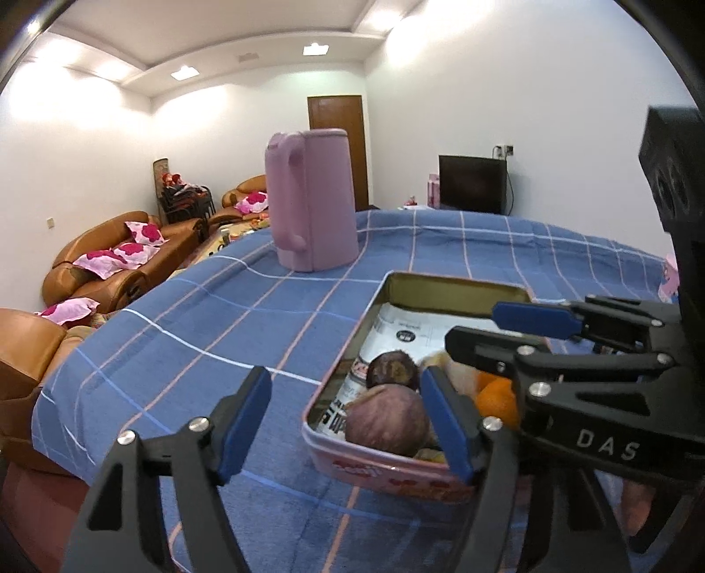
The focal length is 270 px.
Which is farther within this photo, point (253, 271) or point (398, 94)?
point (398, 94)

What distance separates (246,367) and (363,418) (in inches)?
5.41

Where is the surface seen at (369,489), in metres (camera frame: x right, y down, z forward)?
(0.014, 0.109, 0.128)

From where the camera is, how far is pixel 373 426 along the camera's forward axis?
0.401 ft

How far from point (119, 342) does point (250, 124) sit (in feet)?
14.282

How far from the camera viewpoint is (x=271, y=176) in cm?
29.6

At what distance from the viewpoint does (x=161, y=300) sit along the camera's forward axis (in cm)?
29.4

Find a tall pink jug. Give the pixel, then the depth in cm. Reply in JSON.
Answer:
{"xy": [310, 201], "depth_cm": 36.1}

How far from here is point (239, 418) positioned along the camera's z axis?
0.254 ft

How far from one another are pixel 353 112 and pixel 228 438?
472.4 centimetres

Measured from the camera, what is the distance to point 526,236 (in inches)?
15.62

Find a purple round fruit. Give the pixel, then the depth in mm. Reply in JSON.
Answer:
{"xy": [388, 420], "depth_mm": 122}

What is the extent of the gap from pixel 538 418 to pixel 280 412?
166 mm

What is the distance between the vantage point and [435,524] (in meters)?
0.102

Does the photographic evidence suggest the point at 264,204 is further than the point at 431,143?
Yes

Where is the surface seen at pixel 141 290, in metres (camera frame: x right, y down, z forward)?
(-1.521, -0.079, 1.596)

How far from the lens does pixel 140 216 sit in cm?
251.5

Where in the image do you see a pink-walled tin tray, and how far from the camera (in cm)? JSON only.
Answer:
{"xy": [378, 474], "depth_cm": 11.4}

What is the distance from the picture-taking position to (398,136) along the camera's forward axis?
2877mm

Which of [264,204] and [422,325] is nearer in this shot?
[422,325]

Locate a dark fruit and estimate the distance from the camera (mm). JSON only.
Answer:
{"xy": [391, 368], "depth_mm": 180}
